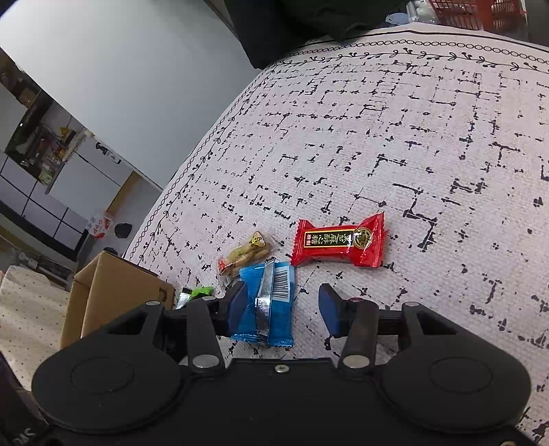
How far do you reckon the blue packet located at column 275, row 305 is from the red candy bar located at column 338, row 242 in mm? Answer in JSON.
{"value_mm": 59}
Please estimate how far the spot at pixel column 458, row 86 lies from the spot at pixel column 194, row 145. Answer in mm. Answer in JSON.
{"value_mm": 1337}
Check whether the distance from the camera to the blue packet located at column 275, row 305 exceeds 300 mm. Answer in JSON.
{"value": false}
